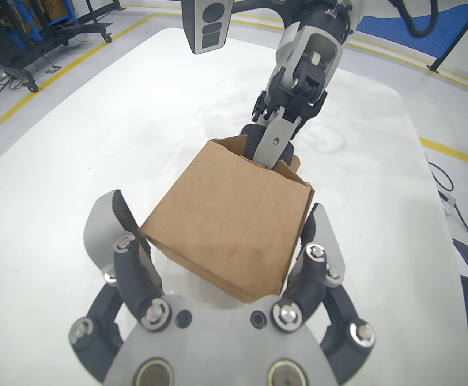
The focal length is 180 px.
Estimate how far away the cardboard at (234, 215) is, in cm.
10.7
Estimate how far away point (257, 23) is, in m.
2.142
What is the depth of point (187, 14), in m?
0.131
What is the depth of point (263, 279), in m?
0.088
